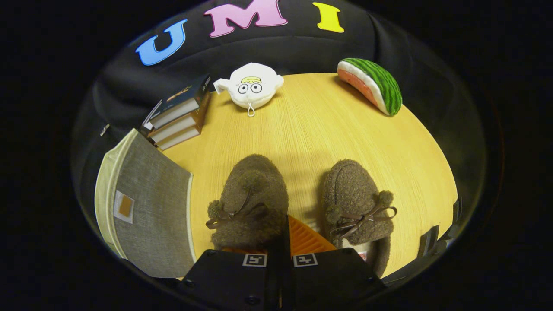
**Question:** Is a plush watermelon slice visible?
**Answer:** yes

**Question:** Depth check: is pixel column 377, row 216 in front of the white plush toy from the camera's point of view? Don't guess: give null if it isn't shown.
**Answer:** yes

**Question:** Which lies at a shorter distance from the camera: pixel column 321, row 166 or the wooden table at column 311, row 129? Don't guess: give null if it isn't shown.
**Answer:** pixel column 321, row 166

